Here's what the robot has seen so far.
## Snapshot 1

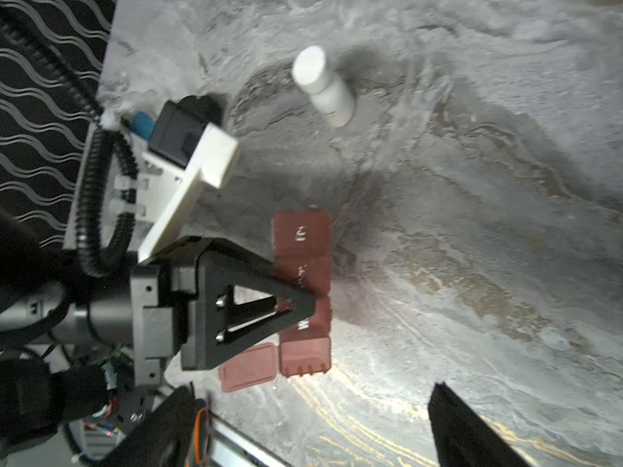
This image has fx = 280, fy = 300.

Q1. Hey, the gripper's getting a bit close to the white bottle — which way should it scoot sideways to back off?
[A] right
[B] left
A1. B

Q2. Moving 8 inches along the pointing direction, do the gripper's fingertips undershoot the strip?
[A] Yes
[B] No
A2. B

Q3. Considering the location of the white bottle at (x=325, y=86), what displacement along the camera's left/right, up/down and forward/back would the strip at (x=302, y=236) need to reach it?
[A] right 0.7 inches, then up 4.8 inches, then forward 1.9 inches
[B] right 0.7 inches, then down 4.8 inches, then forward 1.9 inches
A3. A

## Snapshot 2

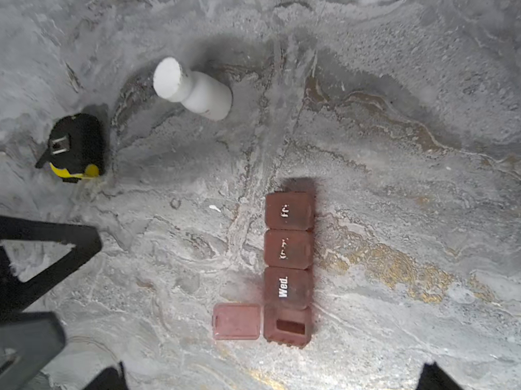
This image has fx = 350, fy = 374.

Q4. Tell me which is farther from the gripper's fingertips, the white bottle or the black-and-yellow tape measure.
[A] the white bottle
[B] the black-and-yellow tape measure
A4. B

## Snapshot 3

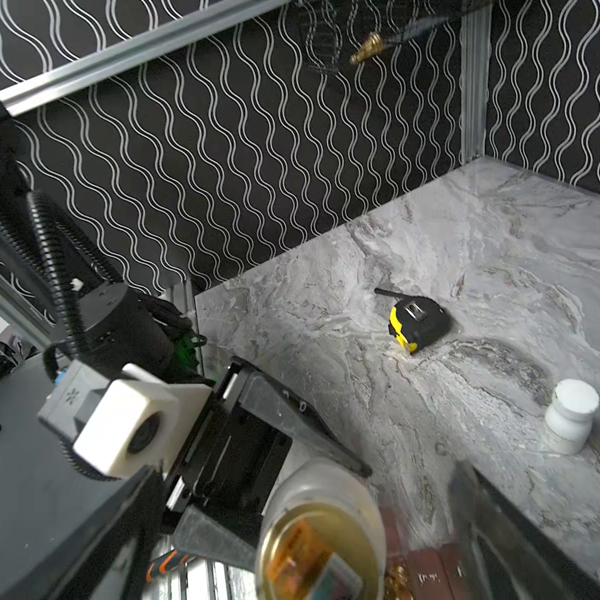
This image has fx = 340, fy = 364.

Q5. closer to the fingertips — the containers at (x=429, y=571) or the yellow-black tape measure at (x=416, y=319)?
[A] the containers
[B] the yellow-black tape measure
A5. A

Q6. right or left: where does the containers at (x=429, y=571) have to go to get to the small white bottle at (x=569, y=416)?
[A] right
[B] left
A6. A

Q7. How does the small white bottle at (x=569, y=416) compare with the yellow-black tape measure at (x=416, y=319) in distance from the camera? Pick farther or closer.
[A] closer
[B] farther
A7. A

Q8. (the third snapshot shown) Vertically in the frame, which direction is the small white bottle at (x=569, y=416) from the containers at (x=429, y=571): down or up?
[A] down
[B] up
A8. B

